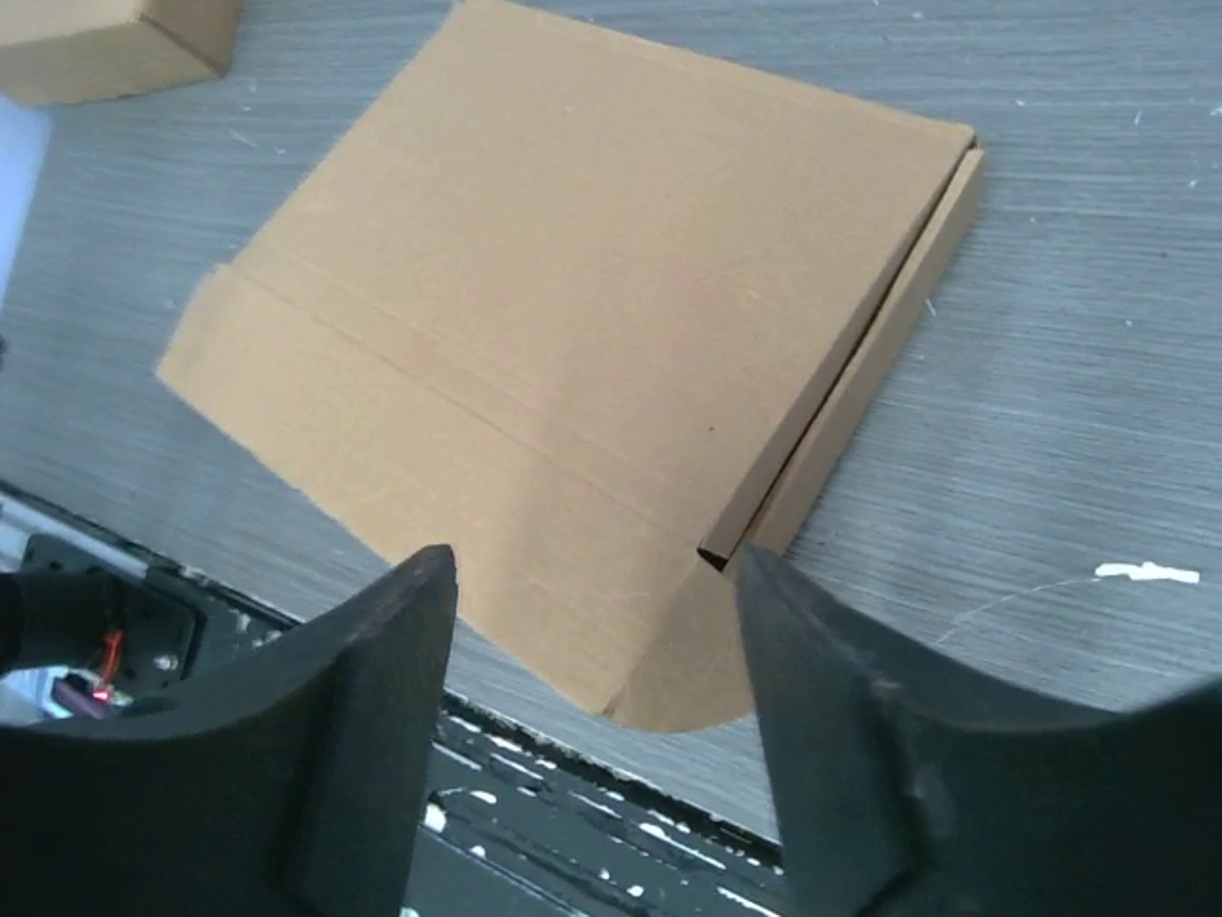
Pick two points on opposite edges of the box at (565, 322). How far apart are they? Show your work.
Real size: about 26.2 cm
Edges: (290, 198), (842, 448)
Size in pixels = sqrt((842 - 290)^2 + (448 - 198)^2) = 606 px
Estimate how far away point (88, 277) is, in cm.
57.3
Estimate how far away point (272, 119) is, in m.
0.506
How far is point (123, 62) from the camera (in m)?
0.552
